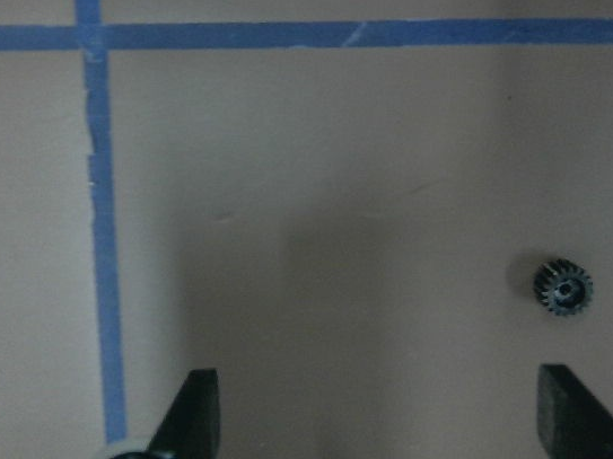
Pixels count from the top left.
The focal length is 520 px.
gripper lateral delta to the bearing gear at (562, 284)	right by 8.3 cm
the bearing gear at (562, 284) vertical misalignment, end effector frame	up by 1.1 cm
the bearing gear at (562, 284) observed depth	21.8 cm
